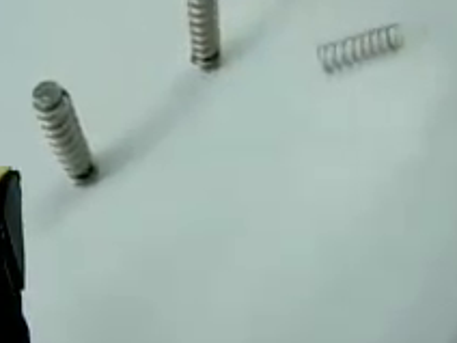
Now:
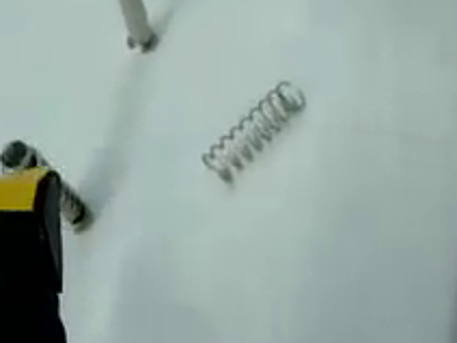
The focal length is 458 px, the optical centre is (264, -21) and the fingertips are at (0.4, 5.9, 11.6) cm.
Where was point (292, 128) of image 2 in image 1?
[388, 56]
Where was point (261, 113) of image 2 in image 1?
[370, 39]
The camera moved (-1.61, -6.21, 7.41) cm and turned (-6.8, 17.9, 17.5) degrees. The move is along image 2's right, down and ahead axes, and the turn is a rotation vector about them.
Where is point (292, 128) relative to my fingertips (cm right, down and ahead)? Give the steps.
In image 1: (388, 56)
Lens distortion: small
With the camera's turn undone = (388, 56) rotated by (6.8, -17.9, -17.5) degrees = (252, -18)
Parallax in y = -18 - 128 = -146 px
Pixels from centre = -18 - (-21) = 3 px
Depth = (focal length * move down - pixels from centre * move ahead) / parallax = (458 * (-6.21) - 3 * 7.41) / (-146) = (-2844.18 - 22.23) / (-146) = -2866.41 / (-146) = 19.6 cm
Right of the camera: about 1.2 cm
Down from the camera: about 6.6 cm
Offset = (right, down, depth) - fingertips = (1.2, 6.6, 19.6) - (0.4, 5.9, 11.6) = (0.8, 0.7, 8.0) cm
If I closed now, would that point be between the fingertips? no
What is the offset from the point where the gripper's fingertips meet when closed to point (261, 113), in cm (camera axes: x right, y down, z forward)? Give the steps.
In image 1: (370, 39)
Lens distortion: small
With the camera's turn undone = (370, 39) rotated by (6.8, -17.9, -17.5) degrees = (231, -28)
Parallax in y = -28 - 113 = -141 px
Pixels from centre = -28 - (-21) = -7 px
Depth = (focal length * move down - pixels from centre * move ahead) / parallax = (458 * (-6.21) - (-7) * 7.41) / (-141) = (-2844.18 - (-51.87)) / (-141) = -2792.31 / (-141) = 19.8 cm
Right of the camera = (x - centre x) * depth / focal length = (261 - 264) * 19.8 / 458 = -0.1 cm
Down from the camera = (y - centre y) * depth / focal length = (113 - (-21)) * 19.8 / 458 = 5.8 cm
Offset = (right, down, depth) - fingertips = (-0.1, 5.8, 19.8) - (0.4, 5.9, 11.6) = (-0.5, -0.1, 8.2) cm
If I closed now, would that point be between the fingertips? no
